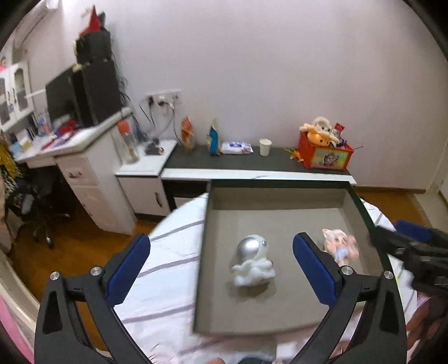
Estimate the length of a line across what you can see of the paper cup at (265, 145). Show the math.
True size ≈ 10.5 cm
Edge pixels: (265, 139), (265, 156)
Apparent size = 156 - 139 = 17 px
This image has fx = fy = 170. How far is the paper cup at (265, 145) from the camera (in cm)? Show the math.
Distance from the camera = focal length · true size / apparent size = 170 · 10.5 / 17 = 105.0 cm
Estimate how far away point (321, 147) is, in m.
0.836
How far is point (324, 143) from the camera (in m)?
0.805
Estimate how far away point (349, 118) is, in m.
0.906
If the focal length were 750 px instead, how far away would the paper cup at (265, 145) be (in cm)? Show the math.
Distance from the camera = focal length · true size / apparent size = 750 · 10.5 / 17 = 463.2 cm
